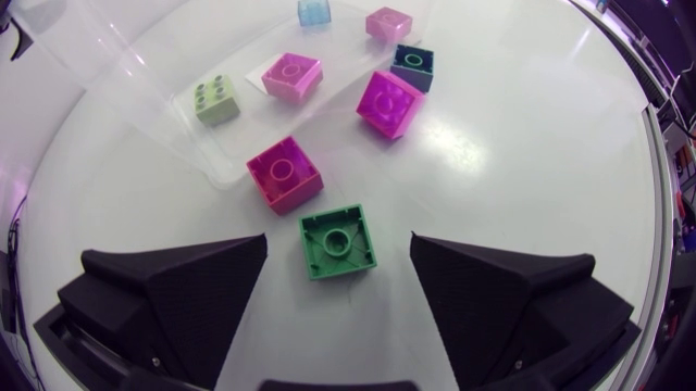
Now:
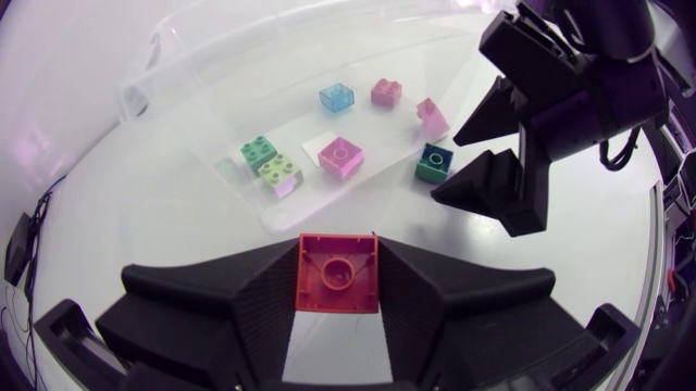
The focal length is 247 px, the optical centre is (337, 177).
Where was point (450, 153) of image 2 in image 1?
[430, 53]
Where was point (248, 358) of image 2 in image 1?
on the gripper
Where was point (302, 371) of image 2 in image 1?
[291, 369]
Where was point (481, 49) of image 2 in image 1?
out of view
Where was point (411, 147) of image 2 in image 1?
[381, 54]
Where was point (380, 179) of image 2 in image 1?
[346, 95]
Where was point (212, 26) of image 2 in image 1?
out of view
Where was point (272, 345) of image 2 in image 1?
on the gripper
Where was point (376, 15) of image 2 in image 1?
out of view
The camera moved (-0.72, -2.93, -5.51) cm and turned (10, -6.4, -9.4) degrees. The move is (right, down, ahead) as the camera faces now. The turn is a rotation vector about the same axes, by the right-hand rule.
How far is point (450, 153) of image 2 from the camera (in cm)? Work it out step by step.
In image 1: (430, 53)
Lens distortion: too large to triangulate
Depth by eye ≈ 22.4 cm
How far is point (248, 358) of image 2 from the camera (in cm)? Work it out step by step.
In image 1: it moves with the camera, so can't triangulate
Depth by eye ≈ 4.4 cm
